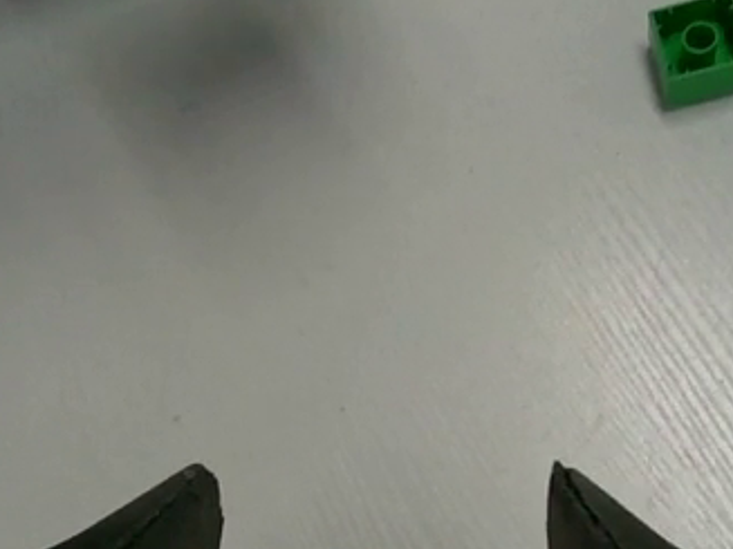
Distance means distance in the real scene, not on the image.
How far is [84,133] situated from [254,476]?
190 mm

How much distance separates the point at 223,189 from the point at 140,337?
0.244ft

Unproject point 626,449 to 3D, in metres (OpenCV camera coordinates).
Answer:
(0.095, 0.064, 0.311)

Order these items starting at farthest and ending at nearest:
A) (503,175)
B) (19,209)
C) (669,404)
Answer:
(19,209)
(503,175)
(669,404)

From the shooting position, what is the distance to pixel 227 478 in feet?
1.16

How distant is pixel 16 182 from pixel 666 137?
29.7 cm

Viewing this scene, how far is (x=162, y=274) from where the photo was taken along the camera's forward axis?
39.4cm

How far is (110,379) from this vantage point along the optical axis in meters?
0.38

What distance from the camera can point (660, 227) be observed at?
0.34 meters

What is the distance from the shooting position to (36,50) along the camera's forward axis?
45.8cm

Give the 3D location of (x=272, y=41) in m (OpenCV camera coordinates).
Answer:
(-0.042, -0.104, 0.418)

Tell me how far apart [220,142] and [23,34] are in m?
0.13

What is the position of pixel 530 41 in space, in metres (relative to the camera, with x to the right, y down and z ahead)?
(0.069, -0.097, 0.380)

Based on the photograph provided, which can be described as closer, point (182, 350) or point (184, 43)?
point (182, 350)

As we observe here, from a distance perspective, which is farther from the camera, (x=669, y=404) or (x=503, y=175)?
(x=503, y=175)

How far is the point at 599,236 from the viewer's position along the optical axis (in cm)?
34.2

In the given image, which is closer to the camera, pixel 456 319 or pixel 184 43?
pixel 456 319

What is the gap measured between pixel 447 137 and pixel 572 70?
5.8 centimetres

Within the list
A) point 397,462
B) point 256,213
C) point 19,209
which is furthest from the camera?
point 19,209

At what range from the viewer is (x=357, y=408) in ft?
1.14

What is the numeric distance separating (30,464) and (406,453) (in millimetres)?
168

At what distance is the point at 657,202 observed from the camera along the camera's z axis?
0.34m

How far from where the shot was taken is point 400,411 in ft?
1.12
